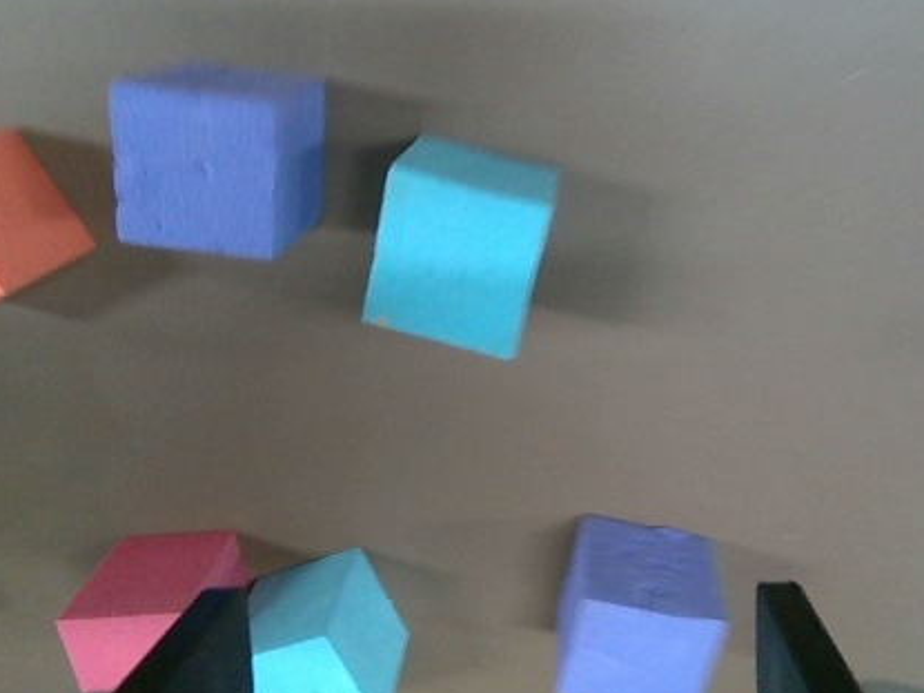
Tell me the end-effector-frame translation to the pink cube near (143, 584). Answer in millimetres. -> left: 177 mm, down: 103 mm, forward: 215 mm
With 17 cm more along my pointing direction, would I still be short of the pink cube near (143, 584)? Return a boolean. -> true
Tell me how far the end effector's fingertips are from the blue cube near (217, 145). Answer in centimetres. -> ~19.2 cm
